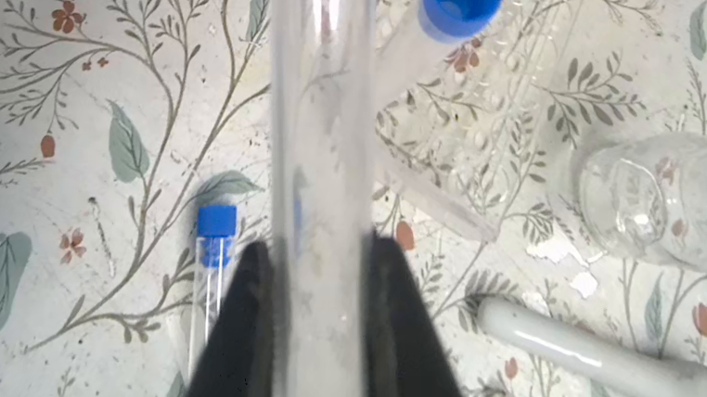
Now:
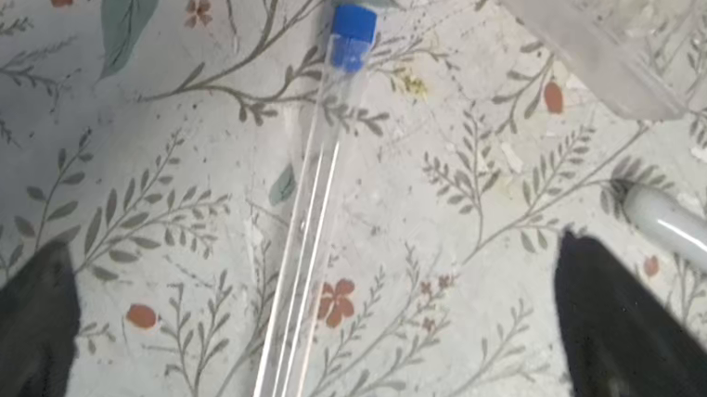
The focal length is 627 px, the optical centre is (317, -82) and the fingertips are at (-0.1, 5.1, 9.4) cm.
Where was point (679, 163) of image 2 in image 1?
[519, 265]
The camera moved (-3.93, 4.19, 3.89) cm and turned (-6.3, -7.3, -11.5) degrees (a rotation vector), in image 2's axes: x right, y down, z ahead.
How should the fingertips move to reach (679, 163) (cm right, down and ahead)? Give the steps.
Same point in image 1: (519, 265)
Lens distortion: small
Corrected for the turn = (519, 265) rotated by (6.3, 7.3, 11.5) degrees = (529, 232)
Disparity in x = 529 - 679 = -150 px
Pixels from centre = 529 - 317 = 212 px
Depth = (focal length * move right - pixels from centre * move ahead) / disparity = (627 * (-3.93) - 212 * 3.89) / (-150) = (-2464.11 - 824.68) / (-150) = -3288.79 / (-150) = 21.9 cm
Right of the camera ~ 12.7 cm
Down from the camera ~ 8.0 cm
From the fingertips = (right, down, depth) - fingertips = (12.7, 8.0, 21.9) - (-0.1, 5.1, 9.4) = (12.8, 2.9, 12.5) cm
Is that point where the fingertips would close? no
